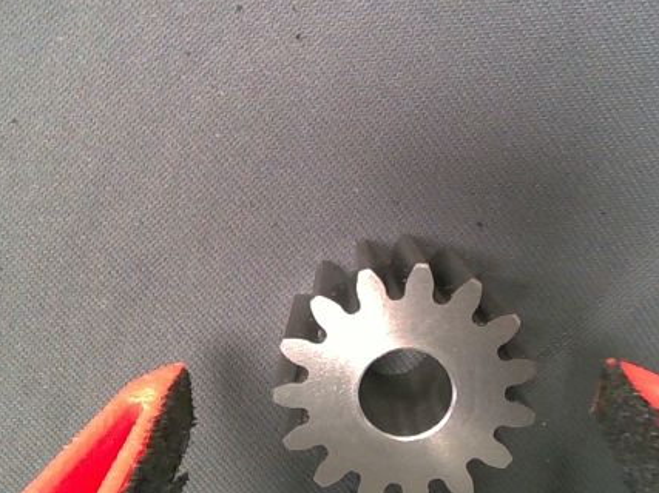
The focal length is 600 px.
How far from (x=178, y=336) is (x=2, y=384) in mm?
38

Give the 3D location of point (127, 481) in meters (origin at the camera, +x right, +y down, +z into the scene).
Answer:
(-0.024, 0.028, 0.071)

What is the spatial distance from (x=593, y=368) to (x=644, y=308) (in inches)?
0.61

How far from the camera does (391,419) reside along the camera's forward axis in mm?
101

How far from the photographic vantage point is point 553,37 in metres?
0.107

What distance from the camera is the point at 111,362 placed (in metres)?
0.121

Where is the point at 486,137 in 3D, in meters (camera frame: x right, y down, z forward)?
(0.029, -0.020, 0.111)

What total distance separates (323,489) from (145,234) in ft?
0.210

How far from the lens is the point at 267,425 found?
12.2cm

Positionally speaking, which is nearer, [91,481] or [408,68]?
[91,481]

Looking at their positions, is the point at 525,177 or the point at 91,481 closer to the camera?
the point at 91,481

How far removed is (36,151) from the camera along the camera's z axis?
0.374 feet

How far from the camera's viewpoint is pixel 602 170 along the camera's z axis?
0.364ft

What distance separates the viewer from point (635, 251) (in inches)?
4.46

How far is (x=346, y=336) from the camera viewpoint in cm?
9.3

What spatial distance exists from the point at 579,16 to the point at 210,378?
3.89 inches

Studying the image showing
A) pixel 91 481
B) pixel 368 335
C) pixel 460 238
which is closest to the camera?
pixel 91 481

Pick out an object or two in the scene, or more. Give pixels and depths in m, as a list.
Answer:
- mat (77, 50): 0.110 m
